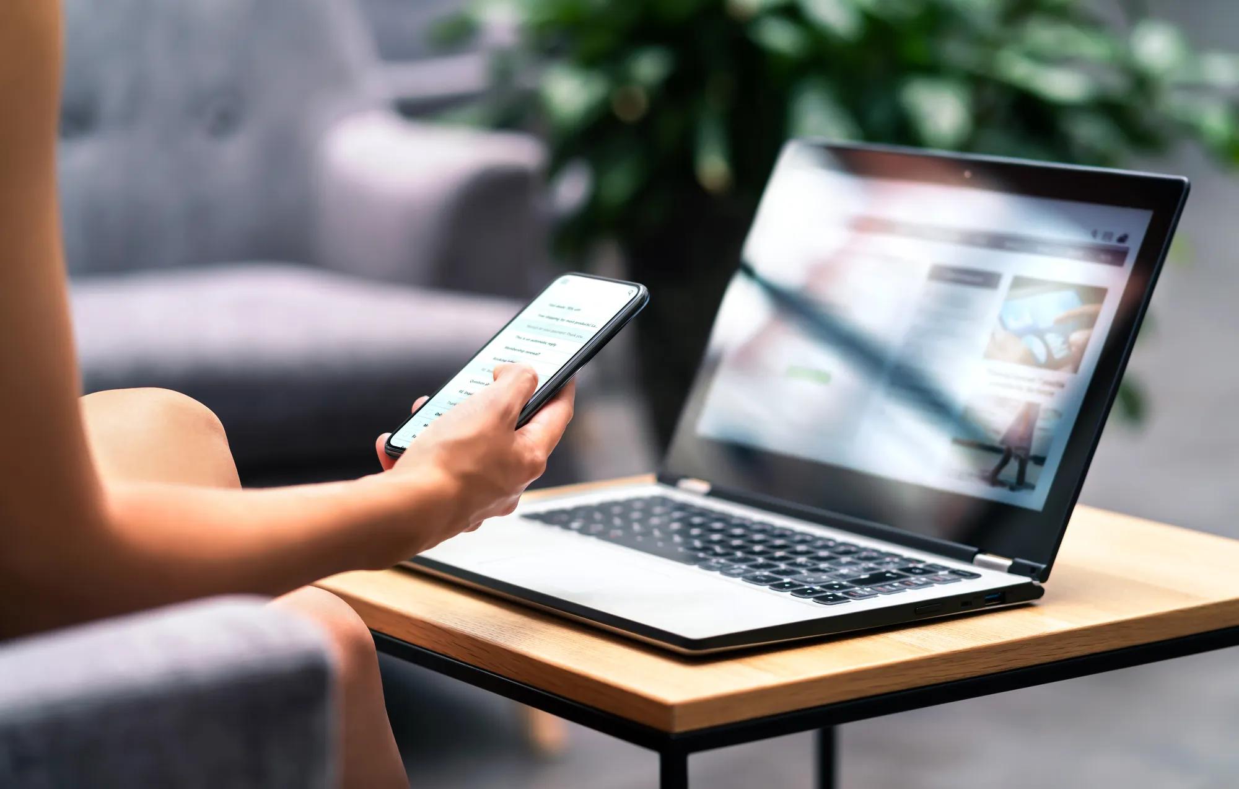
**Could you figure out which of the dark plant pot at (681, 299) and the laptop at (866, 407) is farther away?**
dark plant pot

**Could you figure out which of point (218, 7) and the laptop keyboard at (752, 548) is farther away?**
point (218, 7)

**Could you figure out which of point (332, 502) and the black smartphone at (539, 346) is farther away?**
black smartphone at (539, 346)

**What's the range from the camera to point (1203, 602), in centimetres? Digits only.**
114.1

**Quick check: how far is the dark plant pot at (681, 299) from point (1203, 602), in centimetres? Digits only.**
160.7

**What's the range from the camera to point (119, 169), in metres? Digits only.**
2.476

